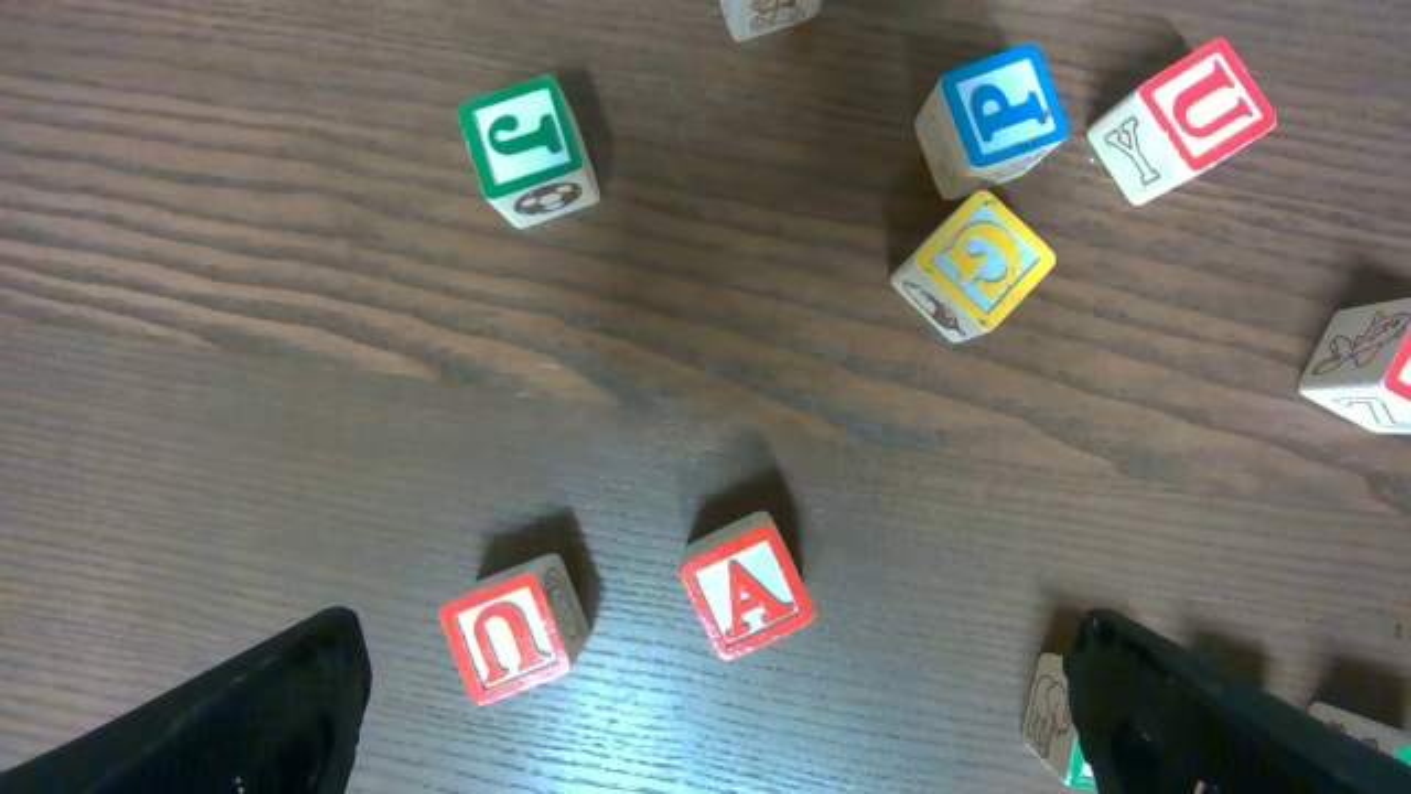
> A caption banner slides in from one edge of the photo. From which edge, top or bottom, must it come to cover the block near [1198, 111] before the wooden cube near [516, 625]?
A: bottom
B: top
B: top
> Suppose a detector swapped the horizontal pixel positions of the wooden cube near [516, 625] and the block near [1198, 111], with x growing rightward. Would the x-value it gives the wooden cube near [516, 625] be too large or too small?
A: too large
B: too small
A: too large
> If the robot shifts sideways to the camera's left, does it go away from or toward the block near [1198, 111]?
A: away from
B: toward
A: away from
